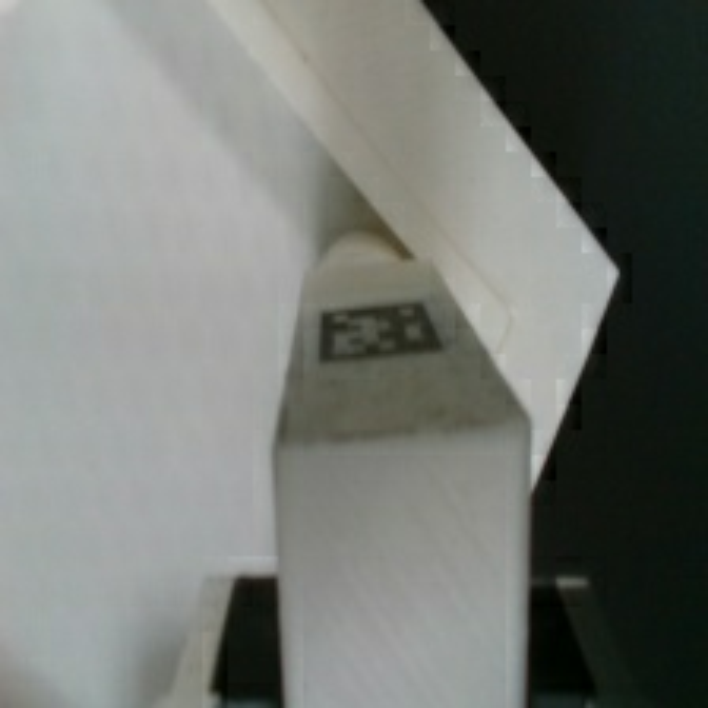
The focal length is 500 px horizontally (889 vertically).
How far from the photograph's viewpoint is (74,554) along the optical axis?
0.490 ft

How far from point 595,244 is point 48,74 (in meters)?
0.143

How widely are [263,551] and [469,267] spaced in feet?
0.265

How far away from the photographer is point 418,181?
0.118 metres

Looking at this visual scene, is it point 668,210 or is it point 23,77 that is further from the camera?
point 668,210

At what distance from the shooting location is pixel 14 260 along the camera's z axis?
0.136 metres

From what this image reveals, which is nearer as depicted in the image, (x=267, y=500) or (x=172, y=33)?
(x=172, y=33)

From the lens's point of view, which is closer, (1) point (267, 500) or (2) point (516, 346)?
(2) point (516, 346)

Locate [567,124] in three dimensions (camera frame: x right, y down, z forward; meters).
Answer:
(0.061, -0.037, 0.148)

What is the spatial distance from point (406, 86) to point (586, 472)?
99mm

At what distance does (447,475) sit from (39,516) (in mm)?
140

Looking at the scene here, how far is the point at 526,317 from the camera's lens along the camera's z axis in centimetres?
12.5

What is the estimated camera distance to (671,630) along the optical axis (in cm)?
17.6

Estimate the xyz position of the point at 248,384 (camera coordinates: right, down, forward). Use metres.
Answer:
(-0.033, 0.006, 0.147)

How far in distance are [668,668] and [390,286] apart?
0.152 metres

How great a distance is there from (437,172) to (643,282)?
0.082m

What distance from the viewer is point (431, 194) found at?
11.9cm

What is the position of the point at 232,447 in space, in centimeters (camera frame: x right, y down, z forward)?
(-3.8, 1.7, 15.0)

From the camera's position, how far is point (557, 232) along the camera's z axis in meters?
0.124

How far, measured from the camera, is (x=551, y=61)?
14.5cm

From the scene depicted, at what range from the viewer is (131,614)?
0.505ft
